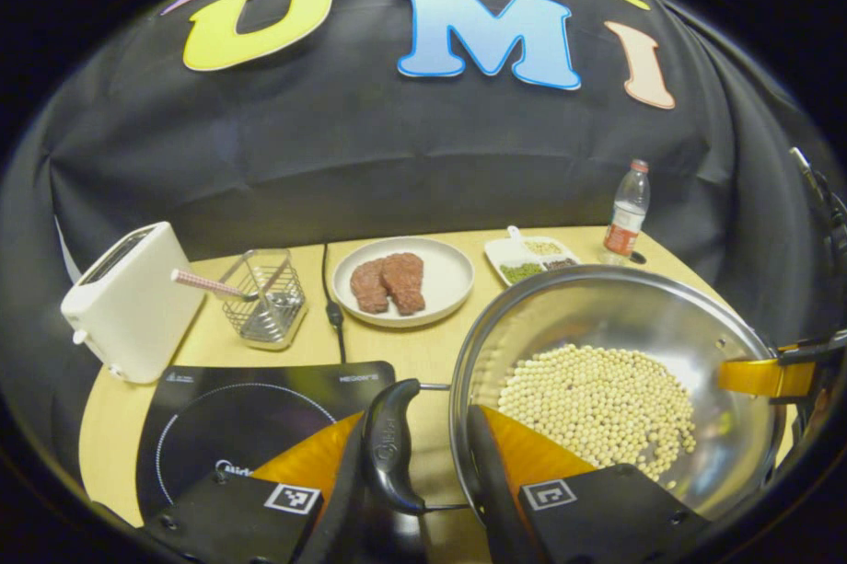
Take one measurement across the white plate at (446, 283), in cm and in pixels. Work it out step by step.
True size ≈ 20.1 cm
Edges: (331, 282), (472, 282)
Size in pixels = 472 − 331 = 141 px
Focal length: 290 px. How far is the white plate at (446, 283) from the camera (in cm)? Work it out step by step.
Distance = focal length × true size / size in pixels = 290 × 20.1 / 141 = 41.3 cm
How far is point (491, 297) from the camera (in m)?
0.402
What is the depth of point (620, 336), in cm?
22.0
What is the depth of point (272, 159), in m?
0.438
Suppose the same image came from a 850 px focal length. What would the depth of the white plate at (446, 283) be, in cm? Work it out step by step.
Distance = focal length × true size / size in pixels = 850 × 20.1 / 141 = 121.2 cm
